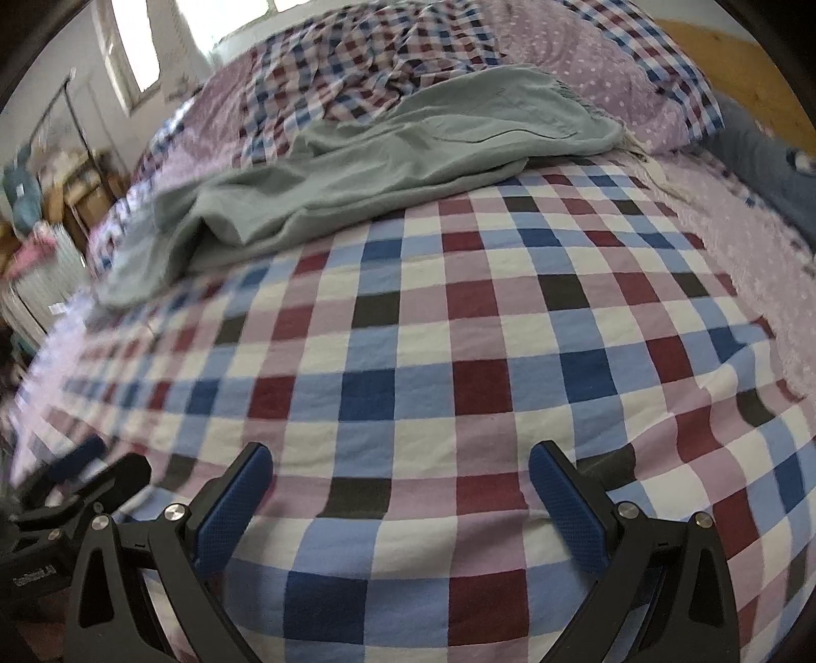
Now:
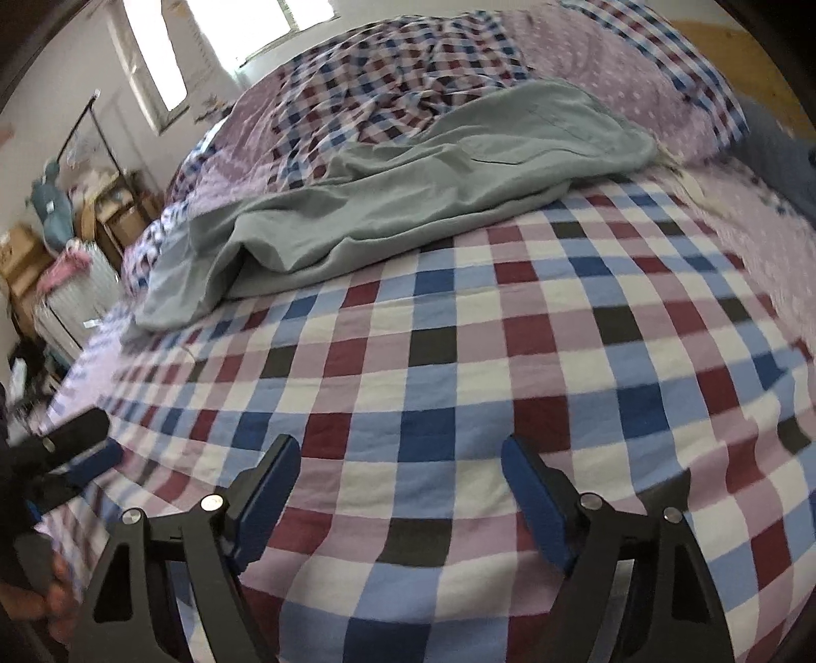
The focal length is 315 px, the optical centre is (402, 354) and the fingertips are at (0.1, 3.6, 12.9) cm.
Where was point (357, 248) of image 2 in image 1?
[310, 220]
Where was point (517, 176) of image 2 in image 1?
[474, 153]
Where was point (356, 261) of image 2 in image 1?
[309, 232]
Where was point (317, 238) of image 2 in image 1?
[274, 212]
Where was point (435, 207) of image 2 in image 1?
[390, 181]
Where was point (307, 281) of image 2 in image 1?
[261, 252]
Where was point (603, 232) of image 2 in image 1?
[556, 207]
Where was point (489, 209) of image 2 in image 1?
[443, 183]
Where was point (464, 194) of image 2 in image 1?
[420, 169]
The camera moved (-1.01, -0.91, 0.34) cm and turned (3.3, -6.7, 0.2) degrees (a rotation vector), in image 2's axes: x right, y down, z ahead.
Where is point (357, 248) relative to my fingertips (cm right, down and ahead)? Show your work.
Same point in image 1: (310, 220)
Lens distortion: small
Corrected for the turn = (310, 220) rotated by (-3.3, 6.7, -0.2) degrees = (350, 244)
Parallax in x = 350 - 357 = -7 px, too small to triangulate
Depth ≈ 21.7 cm
Right of the camera ≈ -3.2 cm
Down from the camera ≈ -7.6 cm
Offset = (right, down, depth) - fingertips = (-3.2, -7.6, 21.7) - (0.1, 3.6, 12.9) = (-3.3, -11.2, 8.8) cm
Between the fingers? no
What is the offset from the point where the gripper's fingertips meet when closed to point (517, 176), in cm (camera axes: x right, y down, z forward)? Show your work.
Same point in image 1: (474, 153)
Lens distortion: too large to triangulate
Depth ≈ 22.6 cm
Right of the camera ≈ 9.9 cm
Down from the camera ≈ -15.2 cm
Offset = (right, down, depth) - fingertips = (9.9, -15.2, 22.6) - (0.1, 3.6, 12.9) = (9.8, -18.8, 9.7) cm
Between the fingers? no
